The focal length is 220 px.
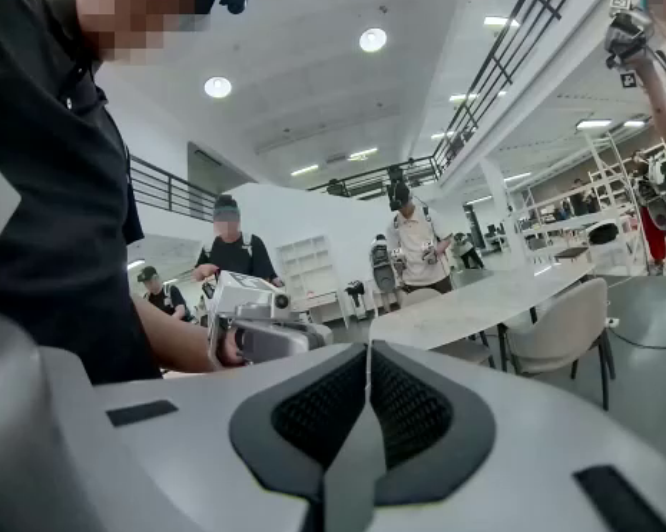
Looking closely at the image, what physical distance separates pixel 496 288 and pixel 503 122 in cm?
312.2

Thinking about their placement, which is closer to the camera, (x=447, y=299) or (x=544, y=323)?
(x=544, y=323)

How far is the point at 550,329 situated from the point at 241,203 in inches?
212.02

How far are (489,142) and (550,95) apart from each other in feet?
4.990

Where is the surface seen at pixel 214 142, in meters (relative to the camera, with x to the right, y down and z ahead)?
(-3.313, -3.181, 5.048)

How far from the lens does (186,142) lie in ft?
13.759

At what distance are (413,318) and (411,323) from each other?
0.277 feet

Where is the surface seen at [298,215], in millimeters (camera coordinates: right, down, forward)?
(-745, -1063, 4537)

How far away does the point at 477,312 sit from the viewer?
0.807 m

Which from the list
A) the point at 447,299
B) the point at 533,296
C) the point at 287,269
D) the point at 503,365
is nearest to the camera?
the point at 533,296

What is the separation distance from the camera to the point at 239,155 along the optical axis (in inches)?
241.28

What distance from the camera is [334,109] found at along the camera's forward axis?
548.4cm

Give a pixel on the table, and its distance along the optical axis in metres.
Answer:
(473,305), 0.906 metres

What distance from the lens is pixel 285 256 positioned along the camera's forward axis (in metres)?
4.580

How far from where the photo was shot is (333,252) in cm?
448.5

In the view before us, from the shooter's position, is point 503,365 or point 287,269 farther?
point 287,269

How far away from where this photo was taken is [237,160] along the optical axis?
19.635 feet

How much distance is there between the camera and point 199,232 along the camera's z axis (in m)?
4.108
